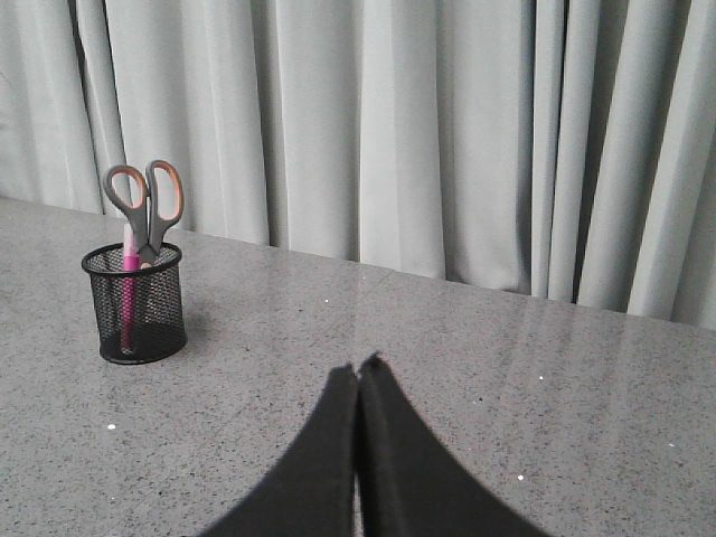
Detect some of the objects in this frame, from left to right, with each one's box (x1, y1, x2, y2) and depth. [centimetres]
1. gray curtain: [0, 0, 716, 329], 66.8 cm
2. black mesh pen holder: [82, 243, 187, 365], 51.9 cm
3. gray scissors: [104, 160, 185, 264], 55.7 cm
4. pink pen: [121, 224, 140, 354], 54.7 cm

